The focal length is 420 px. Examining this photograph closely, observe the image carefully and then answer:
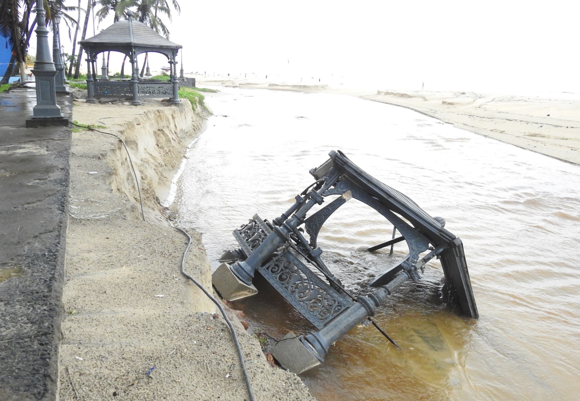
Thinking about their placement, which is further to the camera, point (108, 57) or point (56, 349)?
point (108, 57)

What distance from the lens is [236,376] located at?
2887 millimetres

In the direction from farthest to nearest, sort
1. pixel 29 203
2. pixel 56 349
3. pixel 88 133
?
pixel 88 133 → pixel 29 203 → pixel 56 349

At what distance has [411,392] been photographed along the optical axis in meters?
4.36

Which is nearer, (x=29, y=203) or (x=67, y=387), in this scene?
(x=67, y=387)

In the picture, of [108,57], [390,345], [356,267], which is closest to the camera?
[390,345]

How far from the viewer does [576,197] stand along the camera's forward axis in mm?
12484

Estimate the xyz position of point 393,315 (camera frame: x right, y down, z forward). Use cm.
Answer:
(143, 159, 578)

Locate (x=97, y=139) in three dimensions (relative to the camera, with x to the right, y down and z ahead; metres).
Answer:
(-3.94, -1.25, 8.50)

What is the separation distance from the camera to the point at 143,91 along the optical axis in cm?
1794

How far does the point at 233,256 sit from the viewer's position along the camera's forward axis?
252 inches

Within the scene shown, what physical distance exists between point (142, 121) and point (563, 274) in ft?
36.4

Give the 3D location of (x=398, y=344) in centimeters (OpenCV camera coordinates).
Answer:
(133, 177, 512)

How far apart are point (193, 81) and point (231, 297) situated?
42.0 m

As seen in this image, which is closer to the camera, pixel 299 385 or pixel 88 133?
pixel 299 385

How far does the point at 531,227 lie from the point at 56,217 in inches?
390

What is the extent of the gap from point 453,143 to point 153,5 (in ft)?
97.3

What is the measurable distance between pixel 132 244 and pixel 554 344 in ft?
17.9

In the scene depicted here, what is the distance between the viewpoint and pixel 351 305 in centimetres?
458

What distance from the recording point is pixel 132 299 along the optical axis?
11.5 ft

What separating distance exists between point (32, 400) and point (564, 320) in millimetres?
6675

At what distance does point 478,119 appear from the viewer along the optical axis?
30.8m

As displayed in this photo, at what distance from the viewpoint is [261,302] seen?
576cm
